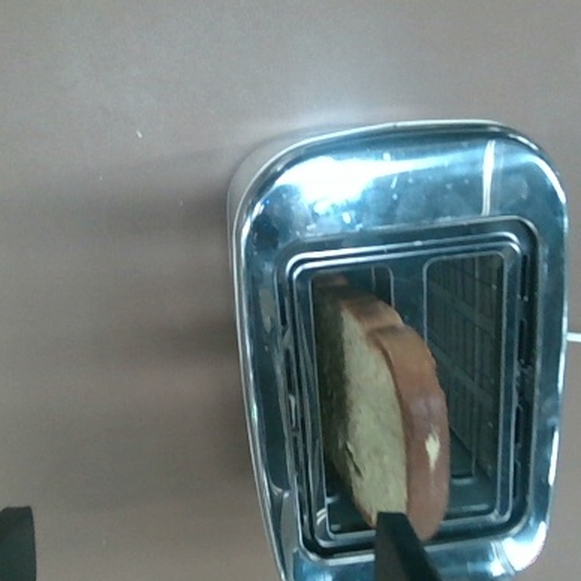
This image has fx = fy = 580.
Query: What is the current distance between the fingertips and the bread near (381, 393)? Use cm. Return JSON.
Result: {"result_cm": 10.3}
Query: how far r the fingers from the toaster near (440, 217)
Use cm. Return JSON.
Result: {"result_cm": 16.4}
